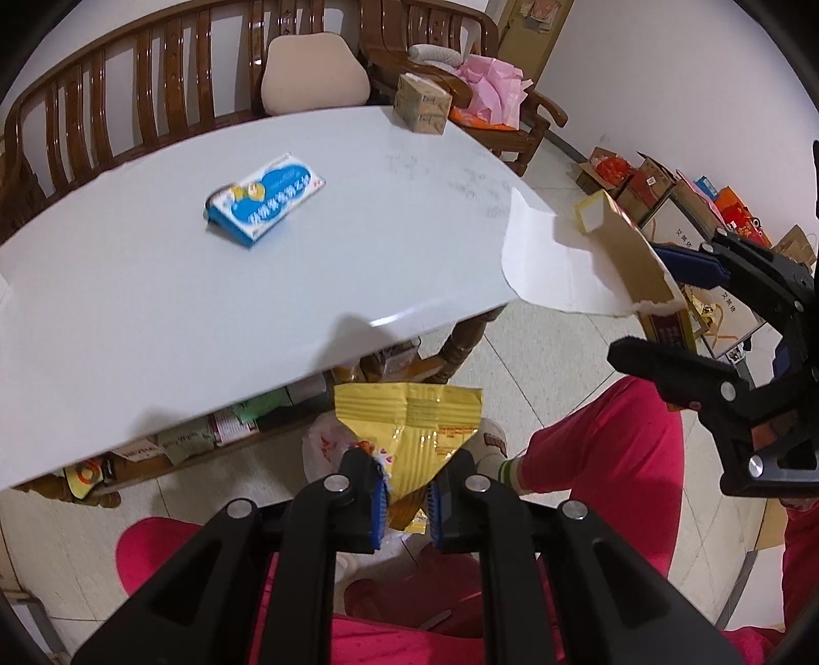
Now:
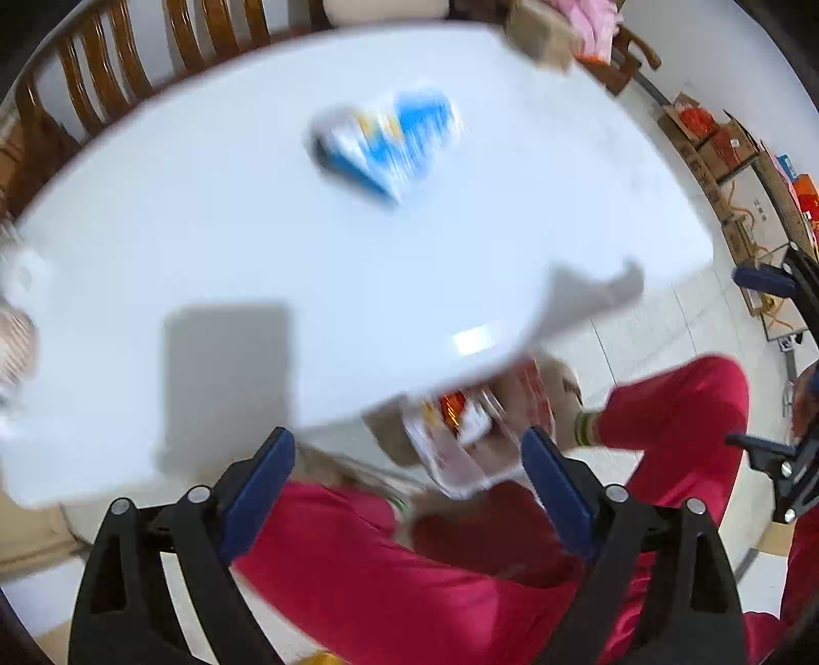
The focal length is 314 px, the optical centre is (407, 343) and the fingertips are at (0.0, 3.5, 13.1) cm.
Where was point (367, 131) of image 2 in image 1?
[238, 195]
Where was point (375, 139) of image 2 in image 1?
[243, 201]
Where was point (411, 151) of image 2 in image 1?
[272, 208]
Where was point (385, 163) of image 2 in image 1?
[249, 218]
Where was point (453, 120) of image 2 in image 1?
[313, 182]
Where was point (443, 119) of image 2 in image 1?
[303, 182]
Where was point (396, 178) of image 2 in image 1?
[257, 228]
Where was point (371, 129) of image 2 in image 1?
[242, 192]
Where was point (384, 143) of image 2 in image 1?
[249, 203]
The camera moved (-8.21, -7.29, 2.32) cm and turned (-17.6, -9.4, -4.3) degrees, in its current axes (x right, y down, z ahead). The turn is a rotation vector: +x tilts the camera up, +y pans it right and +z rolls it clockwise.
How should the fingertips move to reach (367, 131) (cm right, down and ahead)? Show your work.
Match in image 1: (238, 195)
Lens distortion: too large to triangulate
Depth ≈ 19.0 cm
Right of the camera ≈ -2.9 cm
Down from the camera ≈ -15.5 cm
Offset = (right, down, depth) − fingertips = (-2.9, -15.5, 19.0) − (0.0, 3.5, 13.1) = (-2.9, -19.0, 5.9) cm
Between the fingers? no
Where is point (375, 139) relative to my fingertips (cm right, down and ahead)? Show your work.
Match in image 1: (243, 201)
Lens distortion: too large to triangulate
Depth ≈ 19.2 cm
Right of the camera ≈ -2.3 cm
Down from the camera ≈ -14.8 cm
Offset = (right, down, depth) − fingertips = (-2.3, -14.8, 19.2) − (0.0, 3.5, 13.1) = (-2.3, -18.3, 6.1) cm
Between the fingers? no
